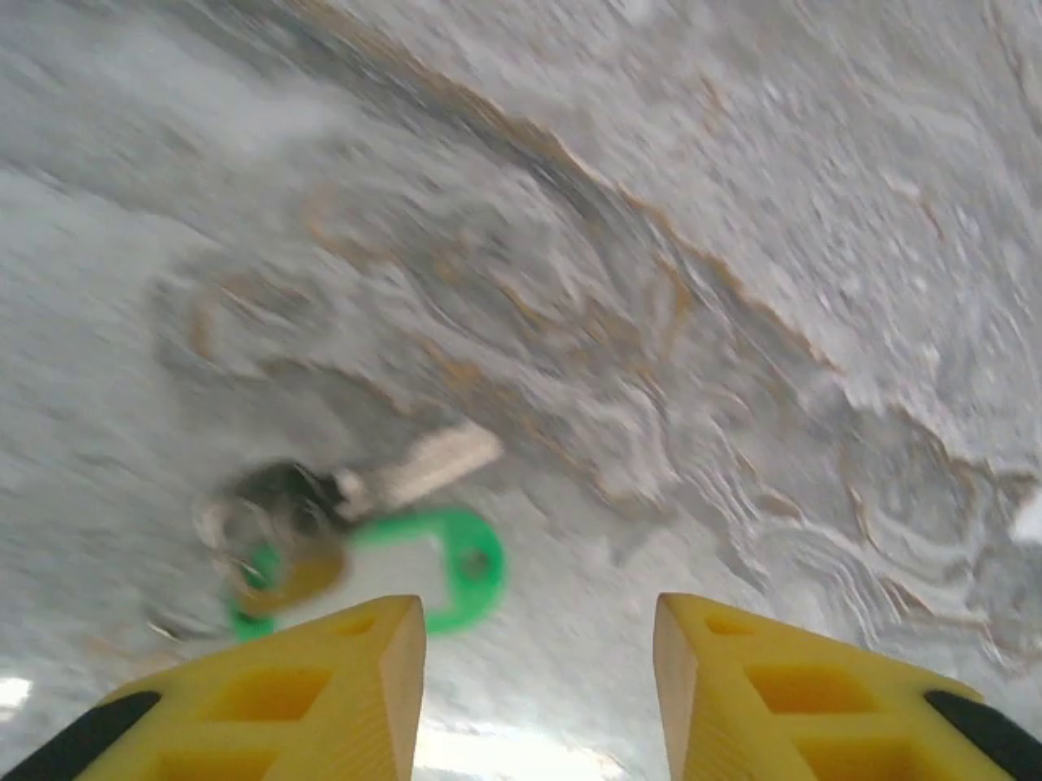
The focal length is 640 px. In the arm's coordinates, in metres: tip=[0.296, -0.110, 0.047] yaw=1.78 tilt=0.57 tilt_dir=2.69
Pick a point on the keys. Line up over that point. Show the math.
Keys: at (350, 545)
Spot straight below the gripper: (480, 574)
Gap right in the image: about -0.024 m
Gap up in the image: about 0.007 m
Image right, in the arm's axes = (cos(yaw), sin(yaw)) = (cos(1.78), sin(1.78)) = (-0.208, 0.978)
Image up, in the arm's axes = (-sin(yaw), cos(yaw)) = (-0.978, -0.208)
Move = gap right * image right + gap up * image up = -0.024 * (-0.208, 0.978) + 0.007 * (-0.978, -0.208) = (-0.002, -0.025) m
Goal = tip + move = (0.296, -0.110) + (-0.002, -0.025) = (0.294, -0.135) m
Distance to move = sqrt((-0.002)^2 + (-0.025)^2) = 0.025 m
Lined up to begin with (within 0.02 m)? 0.025 >= 0.02, so no
